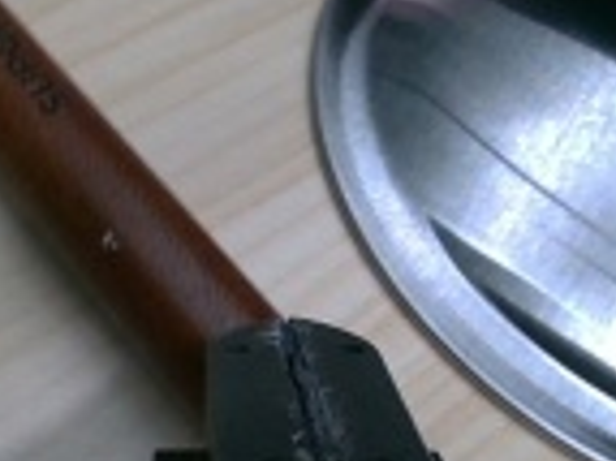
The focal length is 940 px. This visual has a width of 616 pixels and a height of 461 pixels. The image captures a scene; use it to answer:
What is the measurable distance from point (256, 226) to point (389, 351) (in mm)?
29

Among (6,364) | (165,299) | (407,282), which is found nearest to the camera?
(165,299)

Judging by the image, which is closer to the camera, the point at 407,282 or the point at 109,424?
the point at 109,424

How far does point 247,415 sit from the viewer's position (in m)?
0.084

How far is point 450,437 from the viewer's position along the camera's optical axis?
135mm

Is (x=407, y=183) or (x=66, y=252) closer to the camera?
(x=66, y=252)

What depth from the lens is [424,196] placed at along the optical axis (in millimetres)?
156

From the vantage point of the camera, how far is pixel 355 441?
81 mm

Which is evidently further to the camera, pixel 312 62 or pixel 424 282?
pixel 312 62

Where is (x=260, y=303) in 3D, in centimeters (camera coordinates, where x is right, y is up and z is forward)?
(-0.6, -0.9, 11.1)

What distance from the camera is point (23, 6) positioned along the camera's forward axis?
164 millimetres

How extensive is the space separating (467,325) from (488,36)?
0.061m

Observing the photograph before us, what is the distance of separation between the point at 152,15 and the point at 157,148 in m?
0.030

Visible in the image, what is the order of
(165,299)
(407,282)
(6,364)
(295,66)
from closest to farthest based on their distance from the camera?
1. (165,299)
2. (6,364)
3. (407,282)
4. (295,66)

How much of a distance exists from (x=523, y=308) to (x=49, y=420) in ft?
0.242

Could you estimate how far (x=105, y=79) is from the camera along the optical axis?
0.158 meters

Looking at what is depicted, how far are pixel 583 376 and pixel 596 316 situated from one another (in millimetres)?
11

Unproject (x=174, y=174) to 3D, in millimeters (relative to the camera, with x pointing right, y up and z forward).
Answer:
(-22, 9, 150)

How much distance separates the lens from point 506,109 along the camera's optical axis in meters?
0.170

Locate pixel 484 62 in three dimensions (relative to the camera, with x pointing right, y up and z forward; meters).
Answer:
(0.031, 0.029, 0.175)

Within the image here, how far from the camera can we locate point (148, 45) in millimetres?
165

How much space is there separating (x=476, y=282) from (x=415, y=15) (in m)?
0.056

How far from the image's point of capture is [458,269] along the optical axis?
0.490 feet
